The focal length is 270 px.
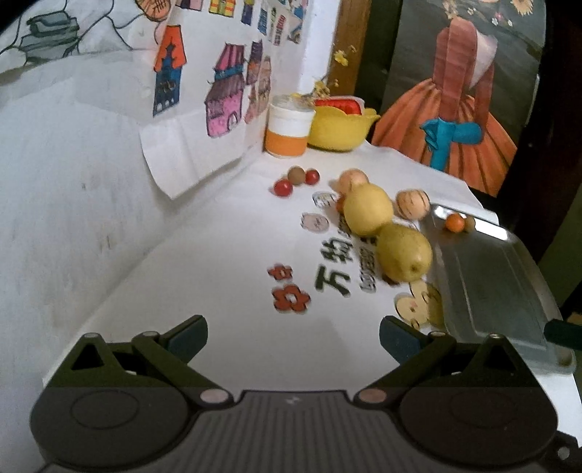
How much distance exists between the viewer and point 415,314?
22.0 centimetres

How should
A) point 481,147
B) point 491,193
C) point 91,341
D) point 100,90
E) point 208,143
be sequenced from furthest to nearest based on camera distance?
point 491,193
point 481,147
point 208,143
point 100,90
point 91,341

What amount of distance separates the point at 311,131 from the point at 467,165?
28.44 inches

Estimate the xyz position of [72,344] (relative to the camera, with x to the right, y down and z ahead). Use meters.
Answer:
(-0.153, 0.064, 0.132)

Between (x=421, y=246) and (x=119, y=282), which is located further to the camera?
(x=421, y=246)

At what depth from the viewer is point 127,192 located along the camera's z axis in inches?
7.08

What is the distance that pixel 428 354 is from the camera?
8.1 centimetres

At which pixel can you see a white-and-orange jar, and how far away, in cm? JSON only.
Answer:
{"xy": [289, 127], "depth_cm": 43.4}

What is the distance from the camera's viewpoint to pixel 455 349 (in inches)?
3.37

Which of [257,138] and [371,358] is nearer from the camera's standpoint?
[371,358]

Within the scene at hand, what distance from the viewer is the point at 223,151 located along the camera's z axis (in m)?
0.30

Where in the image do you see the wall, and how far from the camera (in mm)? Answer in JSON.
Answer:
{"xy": [204, 90], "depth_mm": 225}

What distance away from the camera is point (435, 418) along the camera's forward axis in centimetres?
4.6

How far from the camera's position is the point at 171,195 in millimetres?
213

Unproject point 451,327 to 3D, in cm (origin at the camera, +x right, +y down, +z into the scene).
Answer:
(13.5, 6.4, 19.5)

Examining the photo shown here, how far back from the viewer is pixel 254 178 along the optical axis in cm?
38.0

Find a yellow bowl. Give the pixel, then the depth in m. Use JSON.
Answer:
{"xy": [340, 128], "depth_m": 0.492}

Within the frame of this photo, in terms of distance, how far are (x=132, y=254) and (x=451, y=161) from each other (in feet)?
3.41

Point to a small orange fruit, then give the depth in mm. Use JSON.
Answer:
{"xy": [455, 221], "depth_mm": 348}

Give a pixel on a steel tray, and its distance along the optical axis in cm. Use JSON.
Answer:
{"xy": [491, 277], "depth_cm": 28.4}

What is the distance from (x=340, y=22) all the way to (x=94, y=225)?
0.71m

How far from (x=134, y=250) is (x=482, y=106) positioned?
3.586ft
